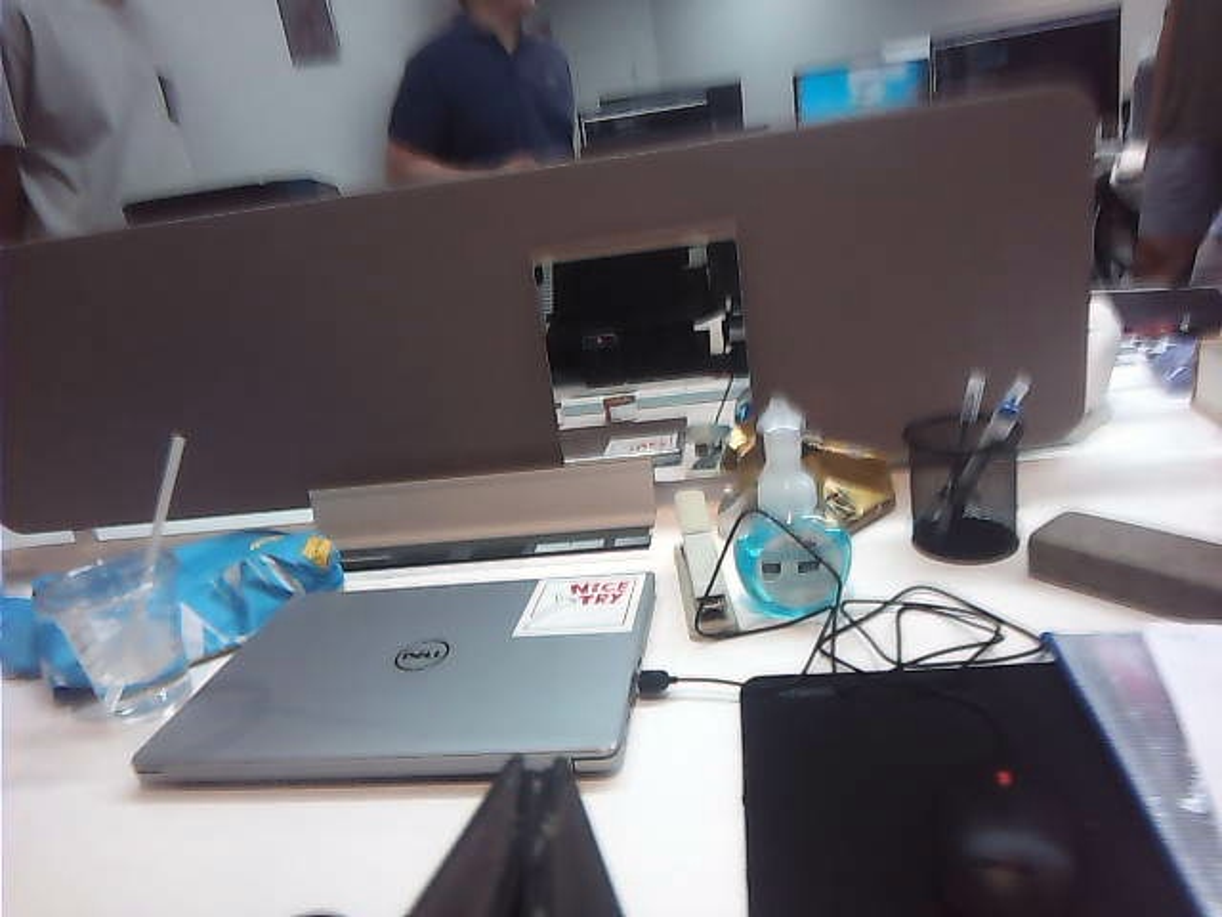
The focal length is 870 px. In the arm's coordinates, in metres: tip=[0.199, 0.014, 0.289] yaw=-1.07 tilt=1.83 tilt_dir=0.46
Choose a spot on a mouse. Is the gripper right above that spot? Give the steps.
Mouse: pixel (1007, 858)
Going straight down, the gripper lands: below the image
Gap right in the image: about 0.143 m
Gap up in the image: about 0.240 m
Image right, in the arm's axes = (cos(yaw), sin(yaw)) = (cos(-1.07), sin(-1.07)) = (0.480, -0.877)
Image up, in the arm's axes = (-sin(yaw), cos(yaw)) = (0.877, 0.480)
Move = gap right * image right + gap up * image up = 0.143 * (0.480, -0.877) + 0.240 * (0.877, 0.480) = (0.279, -0.010) m
New position = tip + move = (0.199, 0.014) + (0.279, -0.010) = (0.478, 0.004) m
Distance to move = sqrt(0.279^2 + (-0.010)^2) = 0.279 m
Lined up (within 0.02 m)? 0.279 >= 0.02, so no
